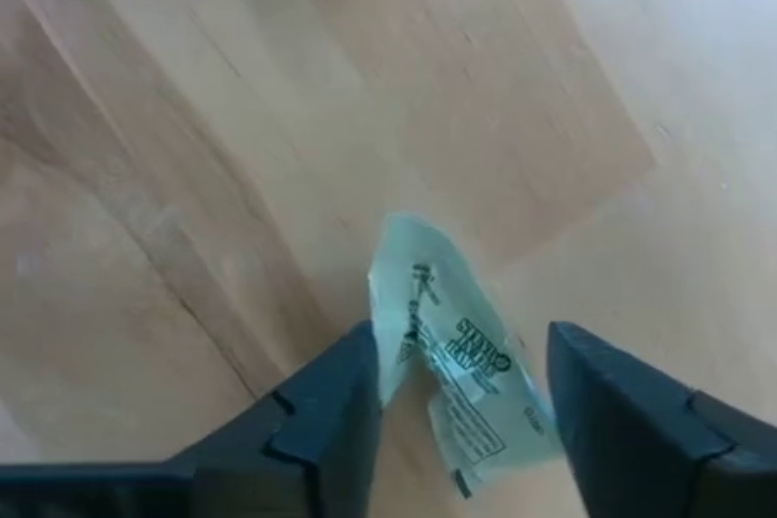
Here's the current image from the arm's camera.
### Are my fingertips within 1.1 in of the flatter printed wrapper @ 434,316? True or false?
True.

